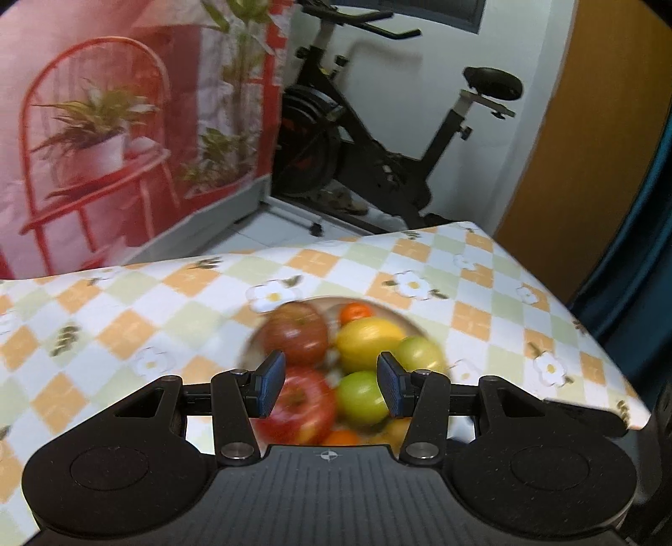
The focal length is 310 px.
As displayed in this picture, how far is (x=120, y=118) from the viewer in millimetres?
529

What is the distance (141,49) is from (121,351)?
67.4cm

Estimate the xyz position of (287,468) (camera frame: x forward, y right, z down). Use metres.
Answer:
(0.054, -0.008, 0.036)

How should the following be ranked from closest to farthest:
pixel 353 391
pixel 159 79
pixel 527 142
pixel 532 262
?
pixel 353 391, pixel 159 79, pixel 532 262, pixel 527 142

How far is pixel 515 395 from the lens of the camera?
79 millimetres

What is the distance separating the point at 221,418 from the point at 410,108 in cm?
139.0

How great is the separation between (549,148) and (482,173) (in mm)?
658

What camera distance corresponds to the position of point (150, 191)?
726 mm

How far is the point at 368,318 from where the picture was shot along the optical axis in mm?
264

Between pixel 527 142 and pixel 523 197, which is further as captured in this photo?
pixel 527 142

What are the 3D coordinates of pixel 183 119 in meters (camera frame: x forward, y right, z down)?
(0.712, -0.402, -0.455)

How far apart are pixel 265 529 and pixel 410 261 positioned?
0.425m

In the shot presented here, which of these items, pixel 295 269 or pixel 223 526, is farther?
pixel 295 269

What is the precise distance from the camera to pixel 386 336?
257mm

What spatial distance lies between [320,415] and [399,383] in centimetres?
10.7

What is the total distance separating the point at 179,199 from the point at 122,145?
285 millimetres

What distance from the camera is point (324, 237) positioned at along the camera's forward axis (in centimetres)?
129.9

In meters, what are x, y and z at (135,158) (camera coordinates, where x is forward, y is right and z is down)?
(0.632, -0.485, -0.314)

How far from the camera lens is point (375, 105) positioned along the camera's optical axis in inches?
48.04

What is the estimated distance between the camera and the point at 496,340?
1.121 feet

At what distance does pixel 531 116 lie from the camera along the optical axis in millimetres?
940

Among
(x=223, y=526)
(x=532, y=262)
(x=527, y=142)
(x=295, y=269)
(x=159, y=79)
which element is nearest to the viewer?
(x=223, y=526)

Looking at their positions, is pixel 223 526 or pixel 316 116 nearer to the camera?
pixel 223 526
